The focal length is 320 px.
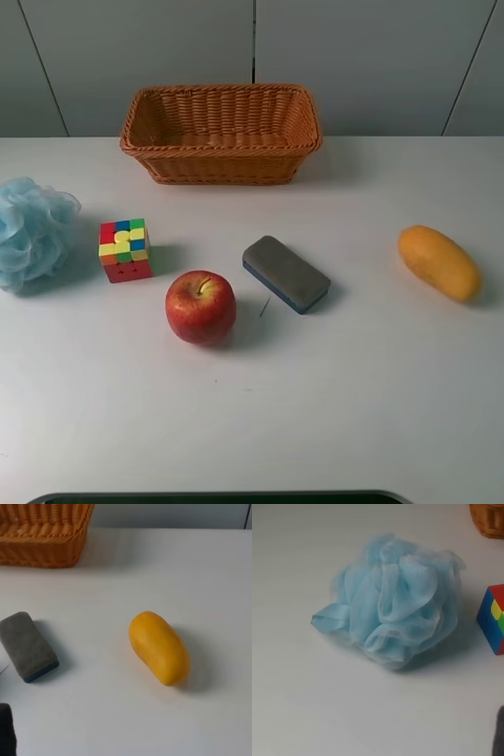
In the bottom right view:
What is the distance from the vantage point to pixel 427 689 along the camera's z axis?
0.395m

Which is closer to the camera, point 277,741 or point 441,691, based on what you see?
point 277,741

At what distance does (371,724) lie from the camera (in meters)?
0.364

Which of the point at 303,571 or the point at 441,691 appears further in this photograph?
the point at 303,571

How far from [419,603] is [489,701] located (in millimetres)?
150

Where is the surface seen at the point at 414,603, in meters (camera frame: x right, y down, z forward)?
(0.037, -0.027, 0.334)

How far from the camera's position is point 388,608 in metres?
0.336

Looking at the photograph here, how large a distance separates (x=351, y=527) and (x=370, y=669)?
280 millimetres

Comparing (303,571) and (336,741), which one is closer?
(336,741)

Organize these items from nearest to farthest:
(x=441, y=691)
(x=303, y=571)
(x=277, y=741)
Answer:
(x=277, y=741), (x=441, y=691), (x=303, y=571)

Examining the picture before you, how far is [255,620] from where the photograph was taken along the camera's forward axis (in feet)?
1.416

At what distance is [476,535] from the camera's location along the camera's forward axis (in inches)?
22.36

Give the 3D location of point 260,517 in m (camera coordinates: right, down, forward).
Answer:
(-0.212, -0.204, 0.564)

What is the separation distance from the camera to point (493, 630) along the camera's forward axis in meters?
0.417

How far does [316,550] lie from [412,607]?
25.8 centimetres

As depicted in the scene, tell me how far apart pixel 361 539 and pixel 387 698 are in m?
0.286

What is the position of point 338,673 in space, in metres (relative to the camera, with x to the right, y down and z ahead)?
(-0.048, 0.053, 0.397)

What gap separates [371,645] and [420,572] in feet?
0.308

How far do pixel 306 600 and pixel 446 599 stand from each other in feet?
0.661

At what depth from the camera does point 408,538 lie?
55.6 cm

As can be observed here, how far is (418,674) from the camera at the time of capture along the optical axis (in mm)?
406

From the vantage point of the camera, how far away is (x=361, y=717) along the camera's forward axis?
0.368 m

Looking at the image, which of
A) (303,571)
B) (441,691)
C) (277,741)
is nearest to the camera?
(277,741)
